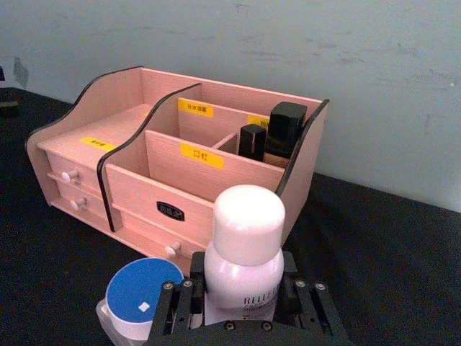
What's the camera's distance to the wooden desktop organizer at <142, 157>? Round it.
0.31 metres
